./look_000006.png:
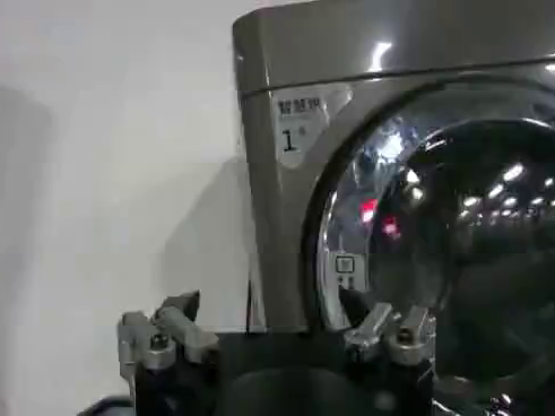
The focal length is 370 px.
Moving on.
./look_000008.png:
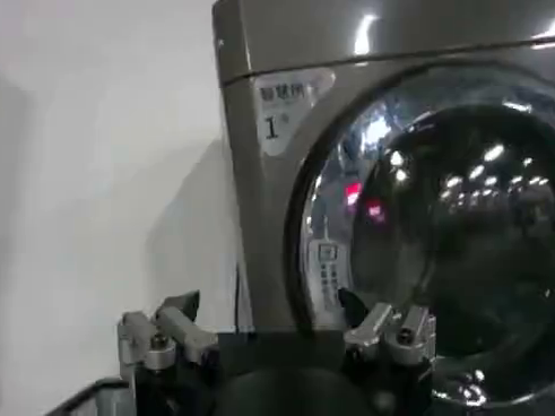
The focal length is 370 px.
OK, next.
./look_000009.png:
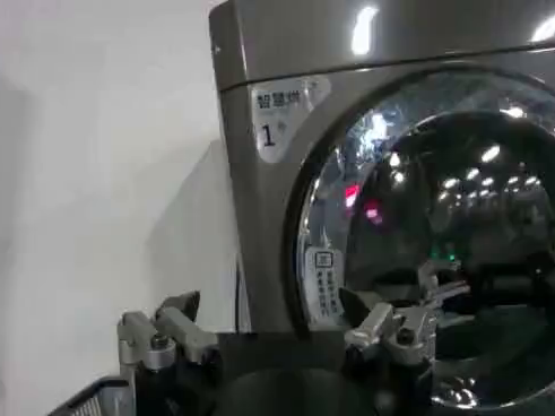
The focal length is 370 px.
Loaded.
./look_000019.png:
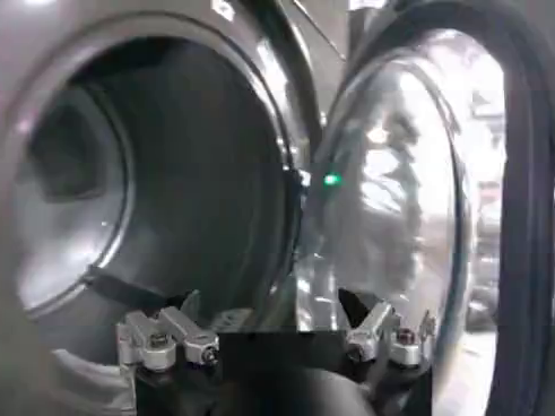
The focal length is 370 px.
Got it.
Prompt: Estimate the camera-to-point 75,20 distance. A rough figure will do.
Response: It's about 29 cm away.

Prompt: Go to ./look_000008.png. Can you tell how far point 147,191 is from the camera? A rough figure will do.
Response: Looks like 131 cm.

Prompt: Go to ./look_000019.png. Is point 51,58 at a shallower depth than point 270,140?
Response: yep

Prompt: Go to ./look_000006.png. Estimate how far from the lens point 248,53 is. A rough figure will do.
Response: The camera is 60 cm from point 248,53.

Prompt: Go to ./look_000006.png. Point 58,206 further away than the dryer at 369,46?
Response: yep

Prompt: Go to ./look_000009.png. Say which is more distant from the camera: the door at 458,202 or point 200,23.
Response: It's point 200,23.

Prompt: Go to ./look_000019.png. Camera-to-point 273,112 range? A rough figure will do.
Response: Estimated at 57 cm.

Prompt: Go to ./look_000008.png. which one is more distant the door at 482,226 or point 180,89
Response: Point 180,89, it's more distant.

